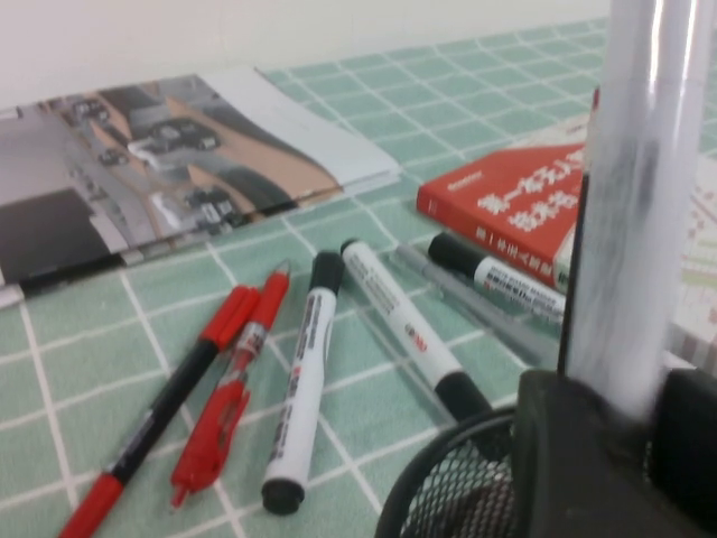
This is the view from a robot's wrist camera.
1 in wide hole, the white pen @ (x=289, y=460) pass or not yep
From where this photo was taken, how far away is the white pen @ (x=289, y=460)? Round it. Roughly 10 in from the viewpoint.
